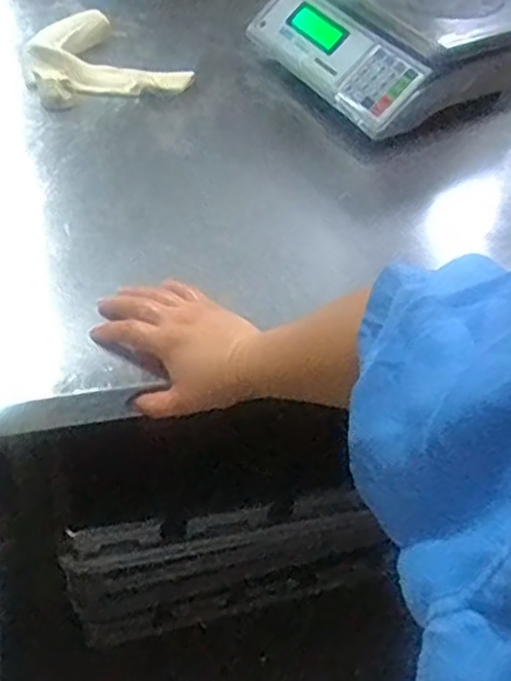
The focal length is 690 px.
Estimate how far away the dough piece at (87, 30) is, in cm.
91.2
